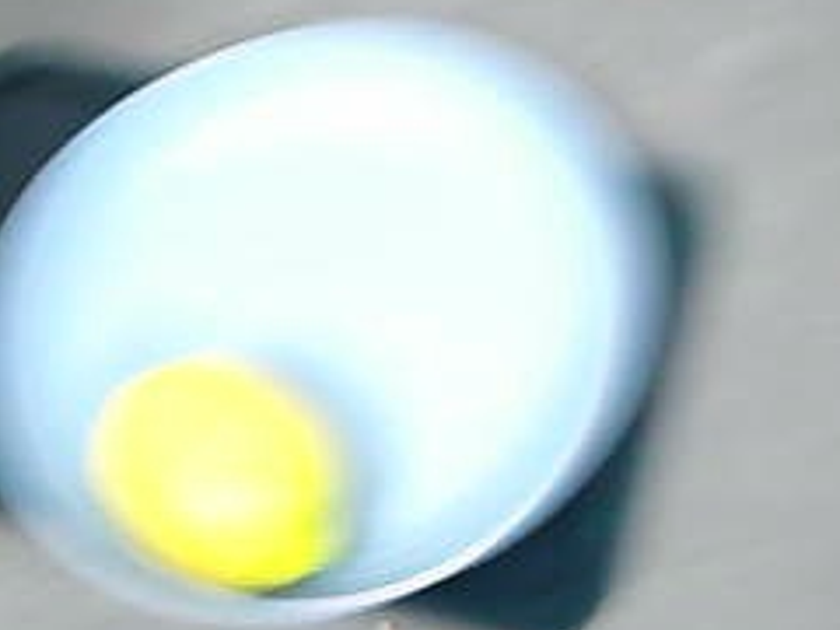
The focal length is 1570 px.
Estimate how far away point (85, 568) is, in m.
0.484
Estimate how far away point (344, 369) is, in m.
0.493
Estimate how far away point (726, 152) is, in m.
0.522
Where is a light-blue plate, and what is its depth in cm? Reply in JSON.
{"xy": [379, 208], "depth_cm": 51.2}
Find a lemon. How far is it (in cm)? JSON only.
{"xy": [215, 467], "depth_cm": 42.7}
